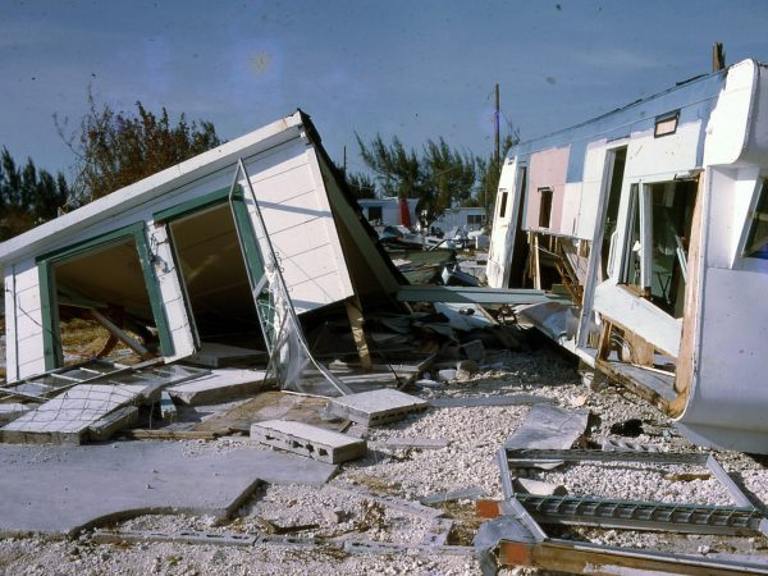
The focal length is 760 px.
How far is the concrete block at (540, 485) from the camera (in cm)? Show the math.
Edge pixels: (514, 484), (567, 492)
Real size ≈ 33.6 cm
Apparent size = √((567 - 514)² + (492 - 484)²) = 54 px
Distance = focal length × real size / apparent size = 760 × 33.6 / 54 = 472.9 cm
